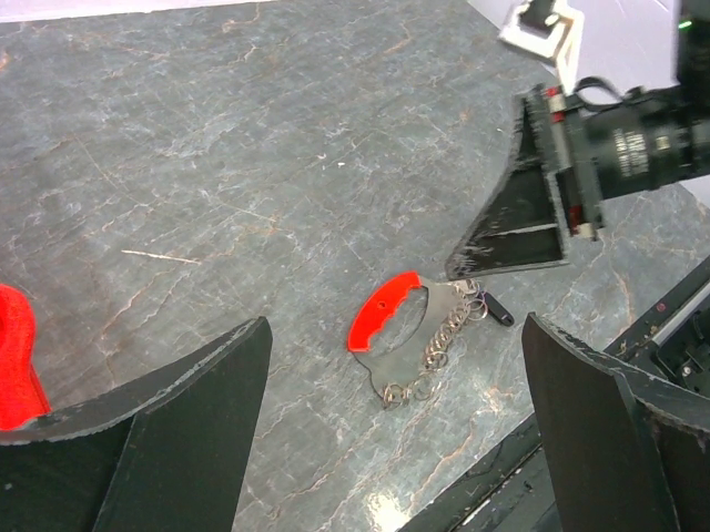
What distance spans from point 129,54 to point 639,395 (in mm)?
692

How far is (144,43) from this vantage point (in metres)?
0.64

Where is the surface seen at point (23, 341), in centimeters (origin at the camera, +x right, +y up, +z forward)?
(-9.9, -2.3, 15.3)

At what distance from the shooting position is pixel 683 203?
2.264 feet

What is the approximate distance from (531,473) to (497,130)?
0.48 m

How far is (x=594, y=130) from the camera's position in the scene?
0.895 feet

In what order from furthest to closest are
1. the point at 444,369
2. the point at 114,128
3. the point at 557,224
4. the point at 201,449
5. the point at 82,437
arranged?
the point at 114,128 > the point at 444,369 > the point at 557,224 > the point at 201,449 > the point at 82,437

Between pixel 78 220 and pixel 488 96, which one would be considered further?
pixel 488 96

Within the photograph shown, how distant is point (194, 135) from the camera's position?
1.842ft

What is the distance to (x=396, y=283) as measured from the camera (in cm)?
49.4

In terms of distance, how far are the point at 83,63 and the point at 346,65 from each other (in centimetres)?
33.1

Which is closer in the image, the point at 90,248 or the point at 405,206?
the point at 90,248

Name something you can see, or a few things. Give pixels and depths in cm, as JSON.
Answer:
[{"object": "green light", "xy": [687, 22], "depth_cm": 21.1}, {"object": "white block", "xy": [529, 42], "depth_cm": 28.7}, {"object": "black cylinder", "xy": [647, 150], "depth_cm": 26.2}]

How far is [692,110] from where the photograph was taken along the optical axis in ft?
0.81

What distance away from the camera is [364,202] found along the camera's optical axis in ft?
1.82

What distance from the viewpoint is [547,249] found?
276mm

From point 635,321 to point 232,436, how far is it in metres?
0.55

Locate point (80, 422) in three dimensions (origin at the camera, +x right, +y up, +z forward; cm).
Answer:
(-4.1, -2.3, 7.5)
